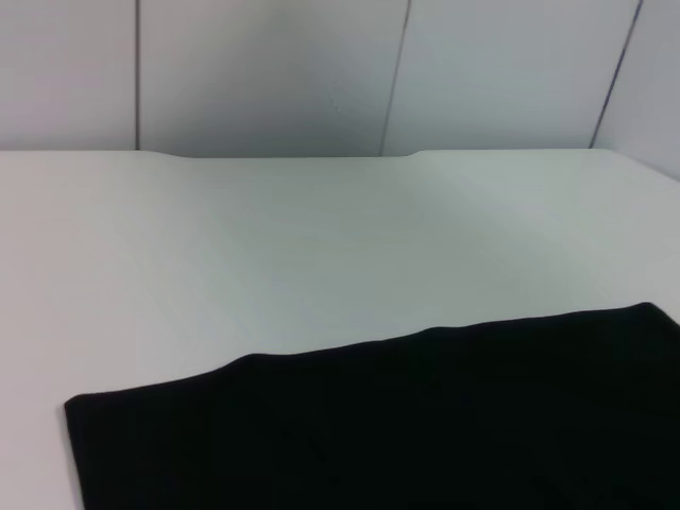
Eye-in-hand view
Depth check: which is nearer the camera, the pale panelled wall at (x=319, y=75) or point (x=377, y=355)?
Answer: Point (x=377, y=355) is in front.
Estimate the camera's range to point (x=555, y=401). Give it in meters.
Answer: I'd say 0.470 meters.
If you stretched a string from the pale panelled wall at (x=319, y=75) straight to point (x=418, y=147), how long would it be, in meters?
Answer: Roughly 0.195 meters in a straight line.
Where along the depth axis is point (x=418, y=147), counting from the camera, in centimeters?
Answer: Roughly 92.4 centimeters from the viewpoint.
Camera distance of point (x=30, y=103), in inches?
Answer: Maybe 27.3 inches.
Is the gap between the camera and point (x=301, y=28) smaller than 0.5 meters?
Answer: no
